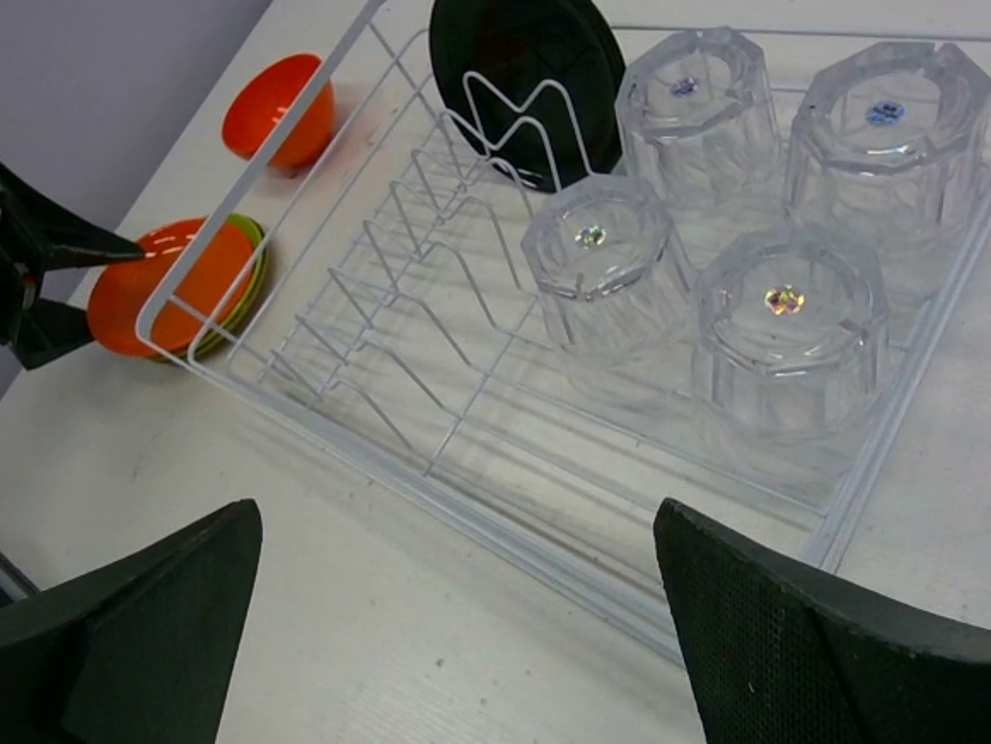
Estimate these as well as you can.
Distance, please: fingertips to the dish rack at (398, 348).
[1] 8.6 centimeters
[2] 64.0 centimeters
[3] 32.7 centimeters
[4] 16.8 centimeters
3
Left or right of the claw is the black plate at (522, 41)?
[1] right
[2] left
1
how far ahead along the gripper direction is the black plate
[1] 160.7 centimeters
[2] 73.1 centimeters
[3] 33.2 centimeters
[4] 353.4 centimeters
3
